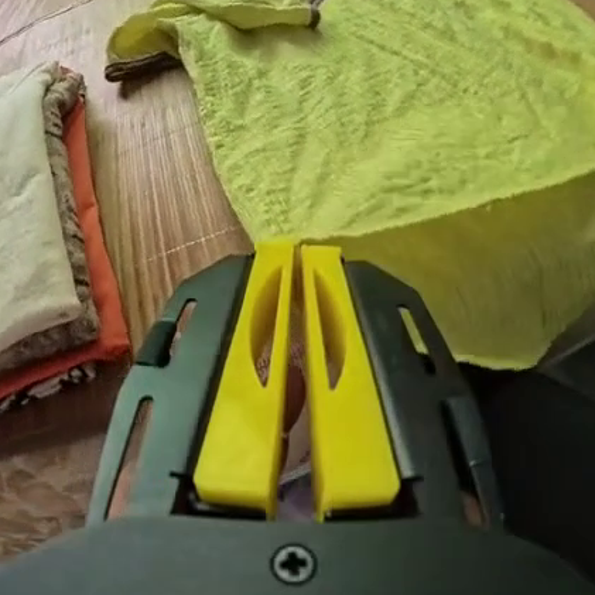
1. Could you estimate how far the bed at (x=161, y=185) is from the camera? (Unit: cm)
33.8
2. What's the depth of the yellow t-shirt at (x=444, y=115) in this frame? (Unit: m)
0.341
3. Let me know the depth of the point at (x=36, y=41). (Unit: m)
0.540
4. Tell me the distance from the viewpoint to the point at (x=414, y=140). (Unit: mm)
330
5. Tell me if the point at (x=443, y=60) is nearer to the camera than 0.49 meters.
Yes.
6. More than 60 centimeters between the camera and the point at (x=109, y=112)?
No.
